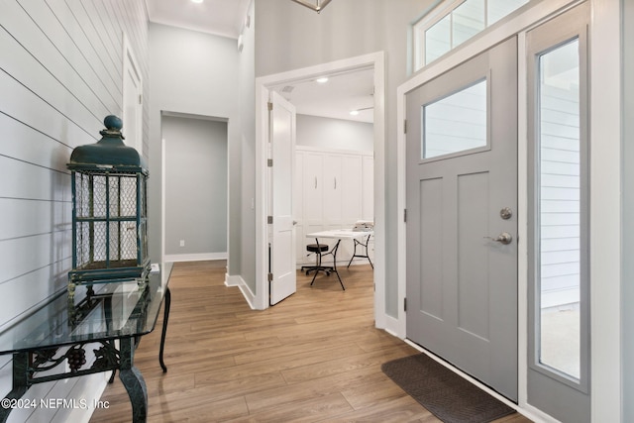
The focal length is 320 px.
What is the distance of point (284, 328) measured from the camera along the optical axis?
9.60 feet

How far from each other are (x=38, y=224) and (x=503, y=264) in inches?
88.3

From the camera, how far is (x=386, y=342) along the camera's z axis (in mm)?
2604

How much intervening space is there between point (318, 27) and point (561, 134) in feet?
7.97

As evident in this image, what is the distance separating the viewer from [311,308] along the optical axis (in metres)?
3.49

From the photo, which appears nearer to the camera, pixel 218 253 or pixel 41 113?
pixel 41 113

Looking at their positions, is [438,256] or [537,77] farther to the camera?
[438,256]

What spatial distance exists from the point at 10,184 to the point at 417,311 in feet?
8.07

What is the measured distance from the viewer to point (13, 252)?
42.7 inches

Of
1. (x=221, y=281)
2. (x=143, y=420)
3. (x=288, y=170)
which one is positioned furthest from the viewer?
(x=221, y=281)

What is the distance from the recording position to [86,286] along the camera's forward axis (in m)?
1.60

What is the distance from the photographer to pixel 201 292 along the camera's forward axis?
4219mm

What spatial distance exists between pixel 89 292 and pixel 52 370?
1.11ft

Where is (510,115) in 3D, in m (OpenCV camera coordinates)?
(1.07, -0.53, 1.78)

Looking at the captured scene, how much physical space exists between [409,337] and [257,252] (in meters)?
1.74

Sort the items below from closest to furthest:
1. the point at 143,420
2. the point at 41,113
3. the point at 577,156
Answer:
the point at 143,420, the point at 41,113, the point at 577,156

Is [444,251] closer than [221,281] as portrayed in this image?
Yes

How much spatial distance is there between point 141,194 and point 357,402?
1.63 m

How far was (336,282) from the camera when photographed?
15.5ft

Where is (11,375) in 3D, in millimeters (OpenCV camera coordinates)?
(-992, 534, 1041)

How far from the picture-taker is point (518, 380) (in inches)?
68.1

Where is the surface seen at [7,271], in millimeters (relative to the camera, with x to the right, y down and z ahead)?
(-1013, 198, 1050)

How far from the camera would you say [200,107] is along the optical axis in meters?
4.65
